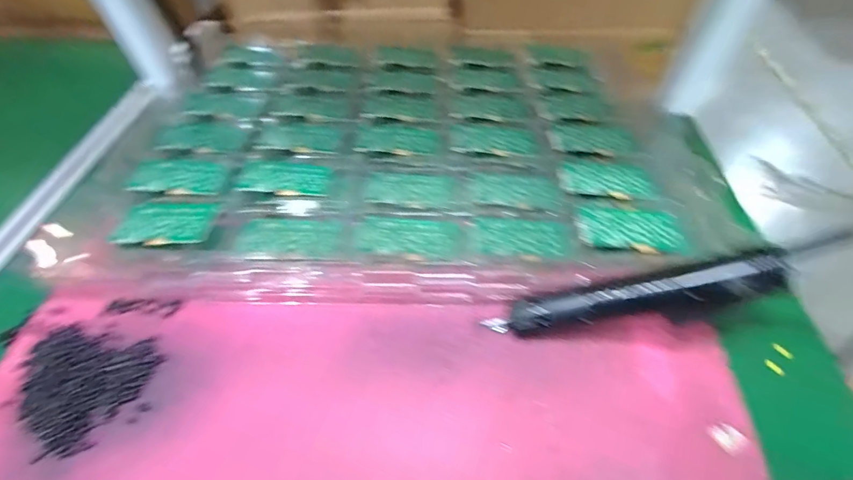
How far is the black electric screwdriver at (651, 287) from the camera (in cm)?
30.9
